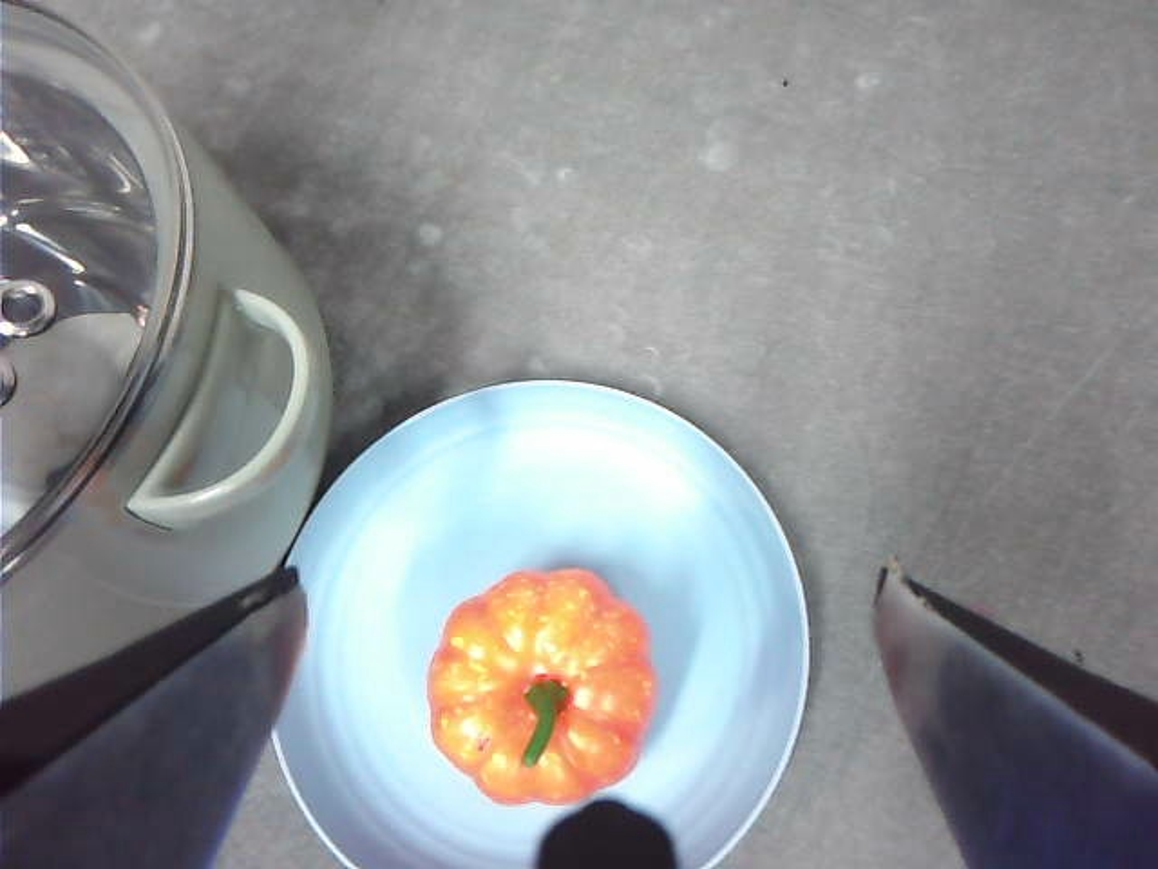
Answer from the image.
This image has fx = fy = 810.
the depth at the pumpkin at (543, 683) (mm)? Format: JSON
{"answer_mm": 264}

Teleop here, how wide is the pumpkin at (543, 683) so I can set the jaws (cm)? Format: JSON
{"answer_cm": 7.5}

